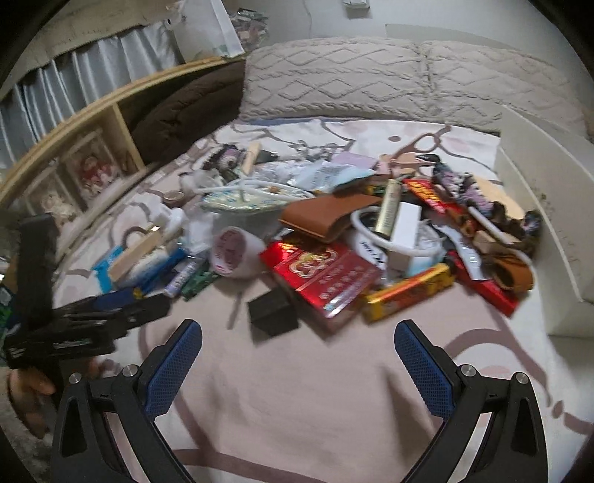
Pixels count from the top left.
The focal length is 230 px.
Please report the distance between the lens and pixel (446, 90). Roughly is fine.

45 centimeters

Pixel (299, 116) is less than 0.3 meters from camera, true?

no

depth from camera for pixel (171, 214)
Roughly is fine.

27 centimeters

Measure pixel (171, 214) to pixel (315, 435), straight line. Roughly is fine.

29 centimeters

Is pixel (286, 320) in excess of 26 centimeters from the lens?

no

